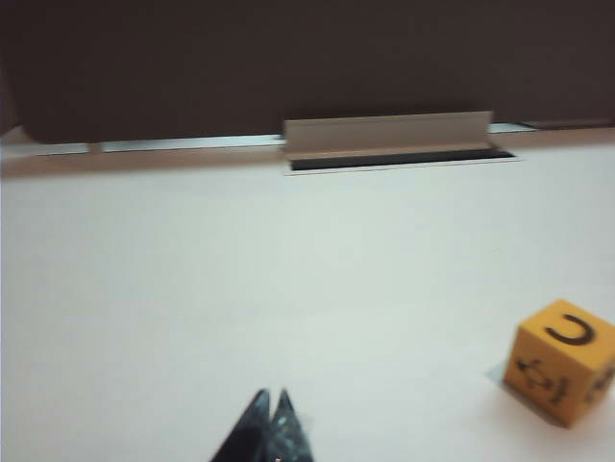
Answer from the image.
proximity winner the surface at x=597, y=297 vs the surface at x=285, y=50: the surface at x=597, y=297
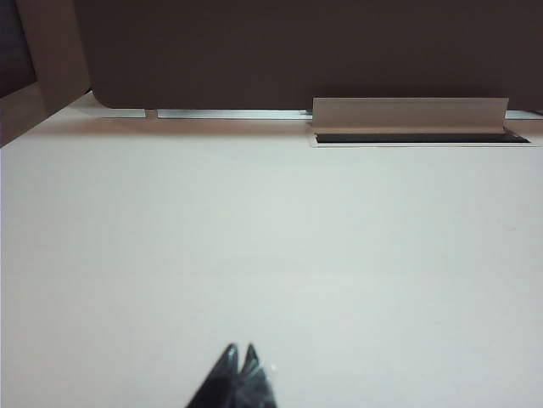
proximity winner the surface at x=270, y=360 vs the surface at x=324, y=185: the surface at x=270, y=360
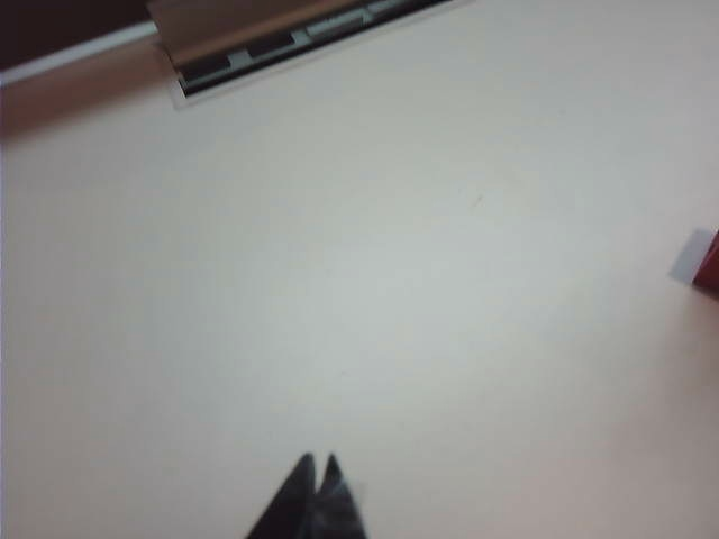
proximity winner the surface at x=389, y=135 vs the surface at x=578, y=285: the surface at x=578, y=285
